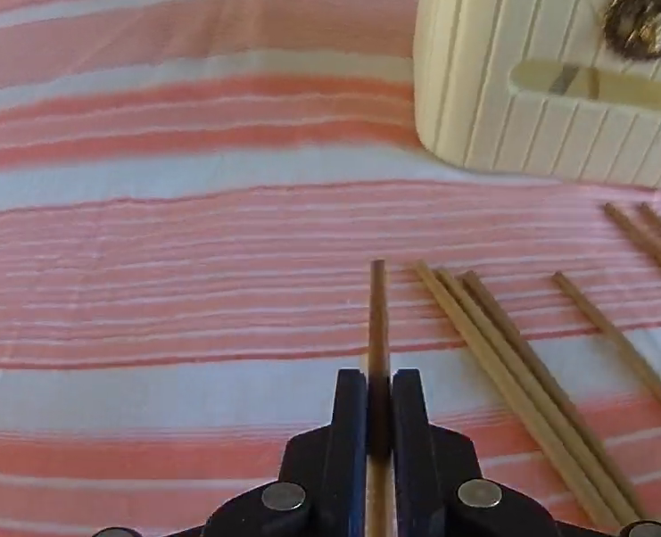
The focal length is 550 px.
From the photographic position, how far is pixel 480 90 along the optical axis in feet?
0.71

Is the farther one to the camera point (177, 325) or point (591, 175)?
point (591, 175)

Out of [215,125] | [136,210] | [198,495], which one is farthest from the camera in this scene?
[215,125]

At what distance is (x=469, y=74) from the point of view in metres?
0.21

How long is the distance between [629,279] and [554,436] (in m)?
0.09

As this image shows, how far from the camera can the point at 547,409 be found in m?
0.18

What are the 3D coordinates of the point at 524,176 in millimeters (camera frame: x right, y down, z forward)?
(92, -44, 248)

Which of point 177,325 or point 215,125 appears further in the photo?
point 215,125

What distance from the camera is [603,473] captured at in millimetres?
166

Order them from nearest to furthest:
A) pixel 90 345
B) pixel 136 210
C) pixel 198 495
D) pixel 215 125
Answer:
pixel 198 495
pixel 90 345
pixel 136 210
pixel 215 125

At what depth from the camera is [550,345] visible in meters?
0.20

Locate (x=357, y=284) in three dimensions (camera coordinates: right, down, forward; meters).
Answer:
(0.010, 0.006, 0.215)

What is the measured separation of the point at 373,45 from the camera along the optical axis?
1.018 ft

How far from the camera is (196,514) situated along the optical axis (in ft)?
0.54

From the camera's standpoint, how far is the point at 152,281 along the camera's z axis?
215 millimetres

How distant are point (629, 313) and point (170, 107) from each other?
245 millimetres

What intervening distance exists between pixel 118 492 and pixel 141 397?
3.6 cm

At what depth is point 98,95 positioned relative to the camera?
0.931 ft

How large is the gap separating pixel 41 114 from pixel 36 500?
211mm

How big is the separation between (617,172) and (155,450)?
23.8 cm

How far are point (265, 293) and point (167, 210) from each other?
0.06 metres

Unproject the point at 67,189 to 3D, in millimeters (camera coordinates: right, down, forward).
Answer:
(-128, -37, 244)

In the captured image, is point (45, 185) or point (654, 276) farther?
point (45, 185)
